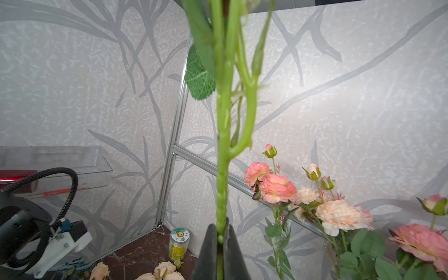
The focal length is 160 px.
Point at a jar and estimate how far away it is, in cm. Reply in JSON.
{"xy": [179, 236], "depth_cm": 65.9}
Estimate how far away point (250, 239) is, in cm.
58.5
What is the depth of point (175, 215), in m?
0.807
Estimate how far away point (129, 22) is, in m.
0.507
